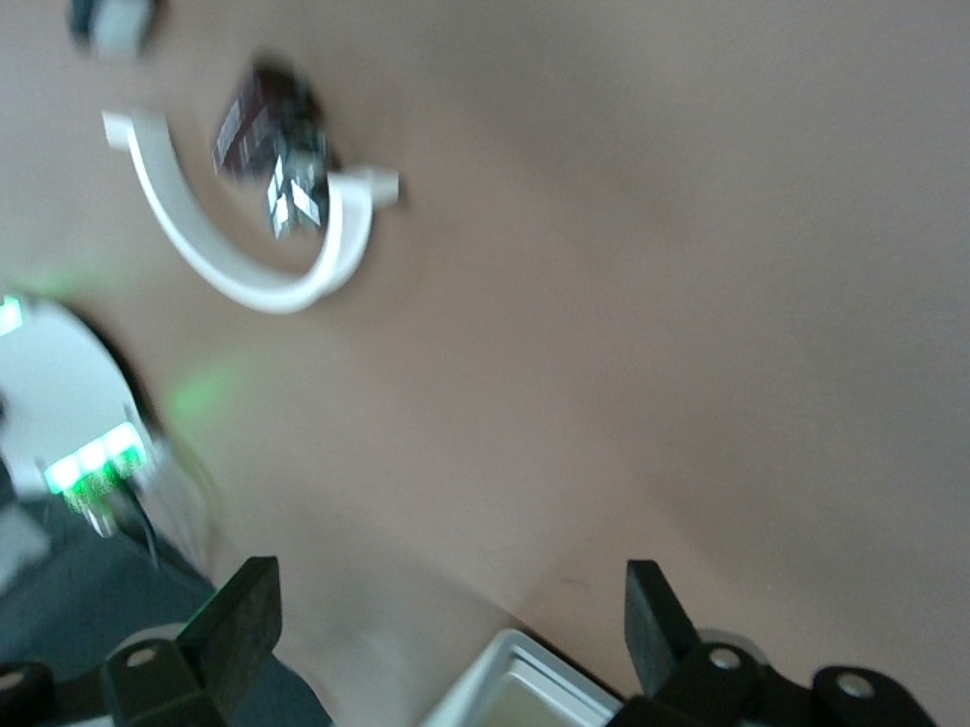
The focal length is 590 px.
- In the hand cam, gripper up or down to aim squarely at the curved white plastic clip @ (361,190)?
- Up
- Estimate the left/right move needed to align the gripper with the curved white plastic clip @ (361,190). Measure in cm.
- 5.1 cm to the left
- How far ahead of your fingertips is the curved white plastic clip @ (361,190), counting only the way the gripper faces in cm?
- ~13.0 cm
